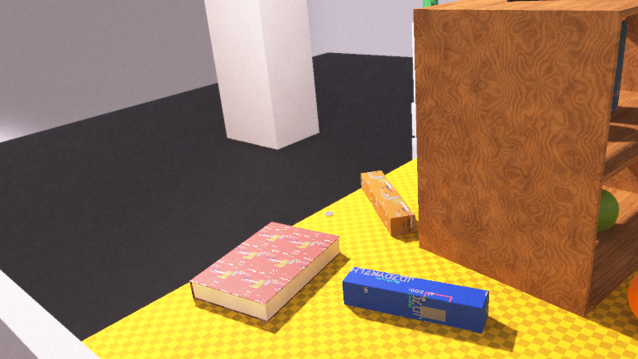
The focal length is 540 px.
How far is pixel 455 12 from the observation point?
0.71m

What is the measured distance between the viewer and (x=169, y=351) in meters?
0.71

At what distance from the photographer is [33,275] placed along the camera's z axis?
2391 millimetres

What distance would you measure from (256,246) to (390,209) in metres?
0.25

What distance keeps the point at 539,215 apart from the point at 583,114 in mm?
148

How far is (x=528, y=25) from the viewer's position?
2.084 ft

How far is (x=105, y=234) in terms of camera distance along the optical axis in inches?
106.77

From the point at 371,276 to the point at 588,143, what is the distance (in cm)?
32.4

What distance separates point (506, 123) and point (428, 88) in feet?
0.43

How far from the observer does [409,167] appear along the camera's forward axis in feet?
4.05

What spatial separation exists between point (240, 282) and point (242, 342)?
0.336ft

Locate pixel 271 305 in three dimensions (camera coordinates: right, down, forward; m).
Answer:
(-0.067, 0.176, 0.755)

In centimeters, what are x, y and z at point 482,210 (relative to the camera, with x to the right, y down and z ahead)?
(23.2, 4.4, 77.3)

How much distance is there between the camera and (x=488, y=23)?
67.4cm

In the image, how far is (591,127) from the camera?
2.016 feet

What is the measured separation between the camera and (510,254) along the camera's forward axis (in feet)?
2.49

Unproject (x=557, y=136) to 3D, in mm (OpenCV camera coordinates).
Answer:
(284, -52, 649)
